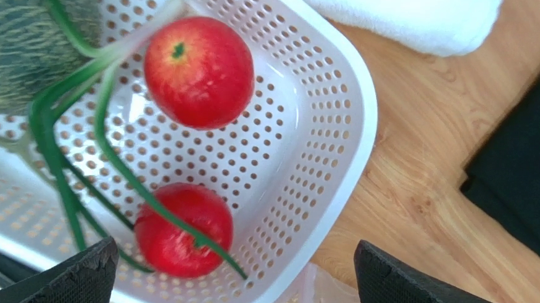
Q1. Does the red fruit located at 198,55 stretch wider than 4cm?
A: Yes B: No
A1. A

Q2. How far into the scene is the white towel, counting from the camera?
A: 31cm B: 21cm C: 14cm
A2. A

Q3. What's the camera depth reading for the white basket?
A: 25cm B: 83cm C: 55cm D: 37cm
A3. D

